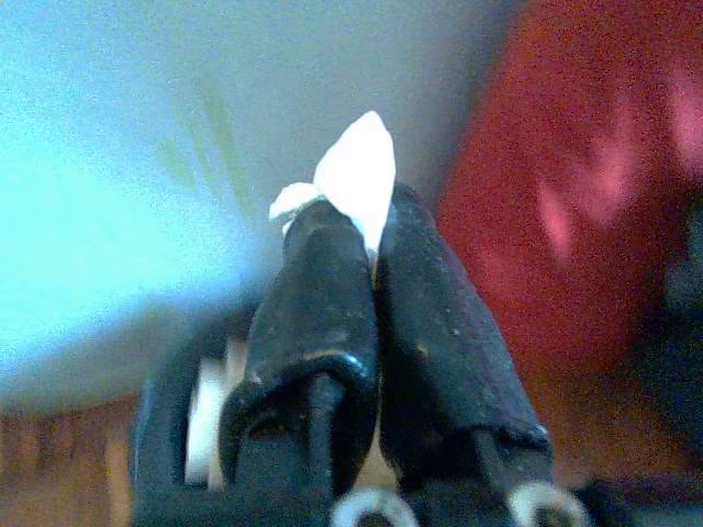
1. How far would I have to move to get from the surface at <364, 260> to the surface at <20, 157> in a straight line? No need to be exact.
Around 424mm.
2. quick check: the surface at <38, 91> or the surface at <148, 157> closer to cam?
The surface at <38, 91>.
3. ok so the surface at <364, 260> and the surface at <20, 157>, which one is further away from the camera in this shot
The surface at <20, 157>.
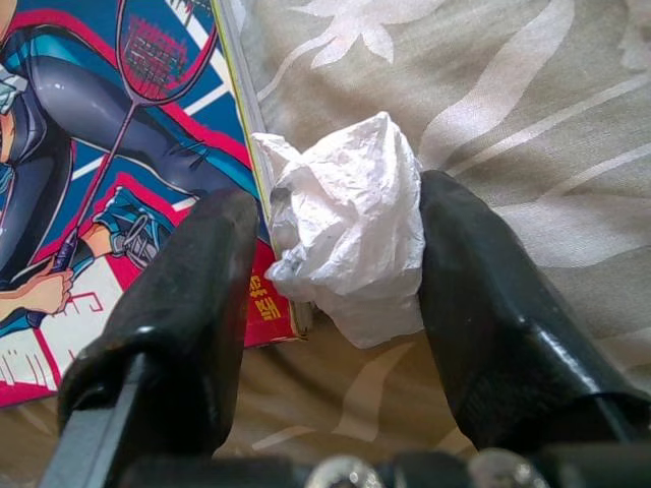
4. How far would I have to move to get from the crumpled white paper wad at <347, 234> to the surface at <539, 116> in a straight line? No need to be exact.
Around 54mm.
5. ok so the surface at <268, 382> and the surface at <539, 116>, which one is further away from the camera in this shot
The surface at <268, 382>.
